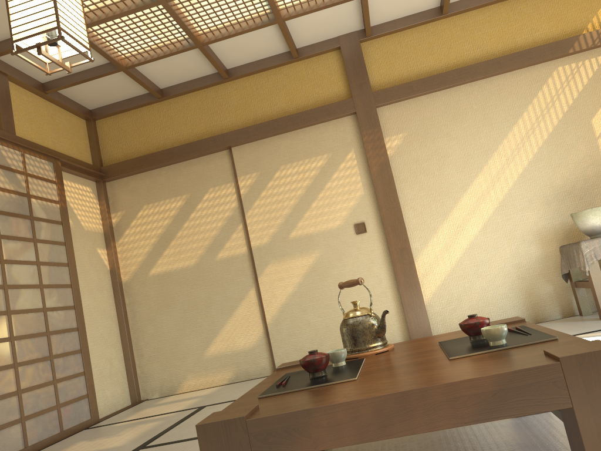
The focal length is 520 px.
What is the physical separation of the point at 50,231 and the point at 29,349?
1005 mm

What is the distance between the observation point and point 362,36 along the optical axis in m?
4.96

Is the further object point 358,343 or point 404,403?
point 358,343

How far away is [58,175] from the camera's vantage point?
14.8ft

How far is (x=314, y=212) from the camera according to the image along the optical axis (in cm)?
494

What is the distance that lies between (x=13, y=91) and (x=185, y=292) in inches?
91.2

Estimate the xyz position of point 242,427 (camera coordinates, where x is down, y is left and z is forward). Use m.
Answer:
(0.49, 0.14, 1.27)

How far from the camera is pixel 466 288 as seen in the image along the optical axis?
4.61 m

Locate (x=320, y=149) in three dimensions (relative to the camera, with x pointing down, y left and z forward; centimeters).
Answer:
(-73, -19, 499)

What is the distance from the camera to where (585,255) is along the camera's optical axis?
12.6 feet

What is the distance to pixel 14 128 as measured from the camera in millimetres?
4195

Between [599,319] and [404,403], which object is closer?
[404,403]

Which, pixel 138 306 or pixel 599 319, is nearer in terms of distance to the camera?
pixel 599 319

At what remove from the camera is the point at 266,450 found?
1252 mm

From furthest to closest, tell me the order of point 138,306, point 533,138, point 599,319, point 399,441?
point 138,306
point 533,138
point 599,319
point 399,441

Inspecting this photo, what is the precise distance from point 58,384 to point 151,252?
5.37 feet

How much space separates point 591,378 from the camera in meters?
1.14

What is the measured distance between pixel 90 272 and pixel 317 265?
6.95 ft

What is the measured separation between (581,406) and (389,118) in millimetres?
4023

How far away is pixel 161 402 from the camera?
457cm

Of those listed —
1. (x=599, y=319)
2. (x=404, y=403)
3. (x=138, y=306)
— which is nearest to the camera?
(x=404, y=403)

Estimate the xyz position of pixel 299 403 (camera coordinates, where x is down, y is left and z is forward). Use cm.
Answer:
(45, 0, 133)

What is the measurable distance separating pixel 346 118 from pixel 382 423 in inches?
160
